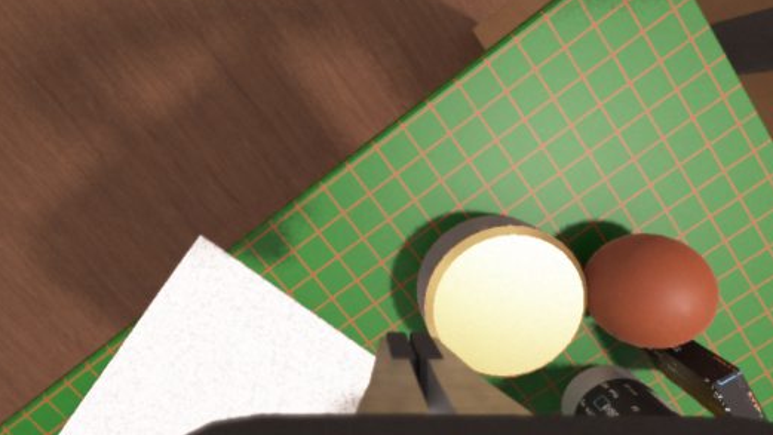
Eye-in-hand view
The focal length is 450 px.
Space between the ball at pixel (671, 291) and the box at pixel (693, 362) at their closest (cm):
0.8 centimeters
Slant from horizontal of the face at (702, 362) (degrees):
90 deg
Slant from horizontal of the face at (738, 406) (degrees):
0 deg
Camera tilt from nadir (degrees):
13 deg
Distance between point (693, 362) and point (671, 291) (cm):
5.1 centimeters
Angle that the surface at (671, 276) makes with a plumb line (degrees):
55 deg
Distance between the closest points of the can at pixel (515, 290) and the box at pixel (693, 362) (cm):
5.0 centimeters
